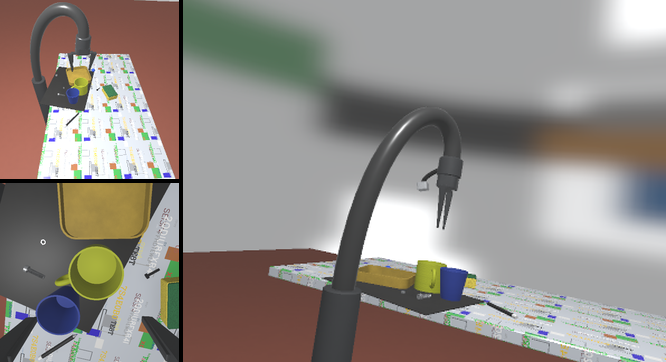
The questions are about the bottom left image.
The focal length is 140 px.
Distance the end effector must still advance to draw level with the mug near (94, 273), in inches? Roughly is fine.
approx. 7 inches
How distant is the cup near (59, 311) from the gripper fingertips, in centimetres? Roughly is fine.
approx. 20 centimetres
